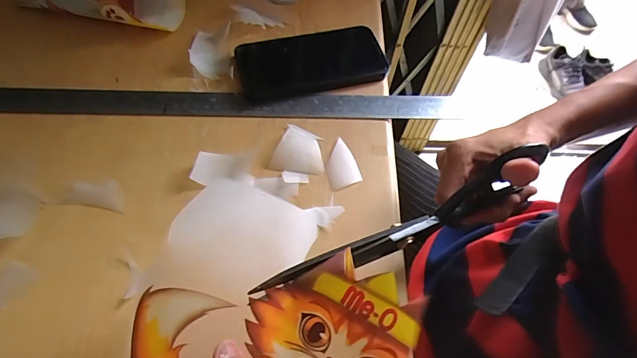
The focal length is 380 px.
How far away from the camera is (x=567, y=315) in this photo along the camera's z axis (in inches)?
10.46

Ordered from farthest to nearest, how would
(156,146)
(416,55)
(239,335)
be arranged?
1. (416,55)
2. (156,146)
3. (239,335)

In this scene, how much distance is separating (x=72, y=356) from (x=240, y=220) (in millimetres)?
159

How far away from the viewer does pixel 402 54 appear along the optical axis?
927 mm

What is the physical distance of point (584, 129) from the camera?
337 millimetres

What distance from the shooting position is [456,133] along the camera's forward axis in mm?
1511

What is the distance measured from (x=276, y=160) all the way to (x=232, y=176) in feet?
0.138

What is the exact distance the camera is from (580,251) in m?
0.293

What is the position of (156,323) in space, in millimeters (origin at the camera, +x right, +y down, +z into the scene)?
(-94, 83, 221)

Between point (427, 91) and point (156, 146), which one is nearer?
point (156, 146)

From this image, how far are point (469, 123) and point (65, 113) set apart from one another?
1419mm

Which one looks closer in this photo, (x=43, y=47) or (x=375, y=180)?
(x=375, y=180)

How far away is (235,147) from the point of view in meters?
0.358

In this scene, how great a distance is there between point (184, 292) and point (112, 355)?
0.098 m

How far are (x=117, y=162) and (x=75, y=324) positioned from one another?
0.137 meters

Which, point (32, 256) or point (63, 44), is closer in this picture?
point (32, 256)

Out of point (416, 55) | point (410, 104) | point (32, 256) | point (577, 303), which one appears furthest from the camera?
point (416, 55)

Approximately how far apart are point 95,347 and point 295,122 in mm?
245

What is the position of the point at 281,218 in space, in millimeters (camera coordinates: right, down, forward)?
(-24, 26, 246)

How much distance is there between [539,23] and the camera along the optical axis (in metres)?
0.645

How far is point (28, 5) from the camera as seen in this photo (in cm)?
41.7

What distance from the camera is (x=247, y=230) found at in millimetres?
238

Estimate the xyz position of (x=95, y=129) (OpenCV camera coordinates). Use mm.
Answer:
(-211, -47, 360)
